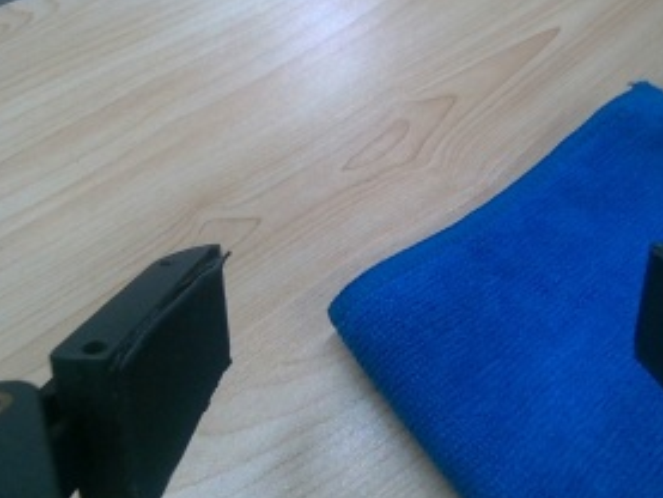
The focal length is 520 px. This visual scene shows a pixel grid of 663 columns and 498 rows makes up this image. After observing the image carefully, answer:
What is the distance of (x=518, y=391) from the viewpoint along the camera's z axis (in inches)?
5.85

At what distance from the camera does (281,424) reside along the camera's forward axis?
154 mm

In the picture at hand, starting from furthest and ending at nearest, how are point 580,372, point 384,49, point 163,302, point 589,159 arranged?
point 384,49, point 589,159, point 580,372, point 163,302

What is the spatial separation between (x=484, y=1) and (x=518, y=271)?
158 millimetres

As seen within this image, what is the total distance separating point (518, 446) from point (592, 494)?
0.022 meters

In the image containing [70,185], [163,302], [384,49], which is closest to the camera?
[163,302]

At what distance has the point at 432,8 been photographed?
0.250 metres

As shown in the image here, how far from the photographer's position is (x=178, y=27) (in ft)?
0.824

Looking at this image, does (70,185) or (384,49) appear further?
(384,49)

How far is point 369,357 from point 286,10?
0.184 metres

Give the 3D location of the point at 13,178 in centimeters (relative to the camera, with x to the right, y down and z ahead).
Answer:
(-12.1, -2.7, 20.8)

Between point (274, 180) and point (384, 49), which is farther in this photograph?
point (384, 49)

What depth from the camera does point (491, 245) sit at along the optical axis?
168 mm

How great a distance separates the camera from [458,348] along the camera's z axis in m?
0.151

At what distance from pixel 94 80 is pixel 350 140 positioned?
4.65 inches

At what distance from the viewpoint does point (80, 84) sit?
0.234 m

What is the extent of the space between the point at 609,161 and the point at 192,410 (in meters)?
0.163

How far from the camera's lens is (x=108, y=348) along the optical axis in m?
0.066

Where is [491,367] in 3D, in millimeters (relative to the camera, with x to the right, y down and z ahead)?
(47, 35, 150)

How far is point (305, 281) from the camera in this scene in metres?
0.177

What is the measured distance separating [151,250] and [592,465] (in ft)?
0.510

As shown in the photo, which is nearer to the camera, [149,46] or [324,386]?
[324,386]

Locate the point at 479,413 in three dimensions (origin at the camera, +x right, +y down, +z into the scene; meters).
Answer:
(0.042, 0.046, 0.144)
